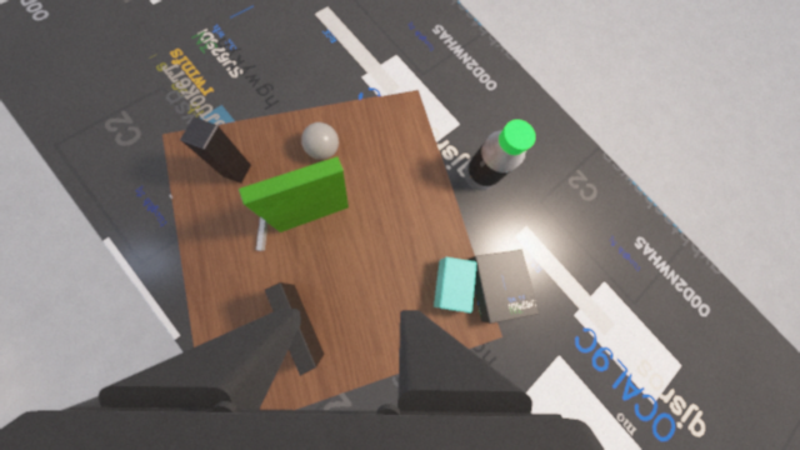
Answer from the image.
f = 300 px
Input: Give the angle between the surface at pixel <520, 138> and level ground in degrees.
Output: 0
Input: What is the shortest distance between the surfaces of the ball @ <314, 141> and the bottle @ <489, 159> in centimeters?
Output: 15.3
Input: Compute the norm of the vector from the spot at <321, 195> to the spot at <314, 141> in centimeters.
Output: 7.8
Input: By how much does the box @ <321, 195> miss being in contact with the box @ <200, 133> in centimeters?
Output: 5.9
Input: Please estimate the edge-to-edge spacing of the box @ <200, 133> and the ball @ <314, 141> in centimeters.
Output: 6.1
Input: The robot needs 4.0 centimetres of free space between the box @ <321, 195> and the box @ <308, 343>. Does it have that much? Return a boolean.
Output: true
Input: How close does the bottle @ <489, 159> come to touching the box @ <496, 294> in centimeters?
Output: 7.8
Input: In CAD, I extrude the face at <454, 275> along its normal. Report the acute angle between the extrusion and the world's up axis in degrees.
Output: 0
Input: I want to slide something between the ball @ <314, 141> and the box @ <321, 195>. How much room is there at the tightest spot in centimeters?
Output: 4.5
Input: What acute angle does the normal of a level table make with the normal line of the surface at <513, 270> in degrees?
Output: 0
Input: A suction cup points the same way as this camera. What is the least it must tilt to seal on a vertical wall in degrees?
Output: 75
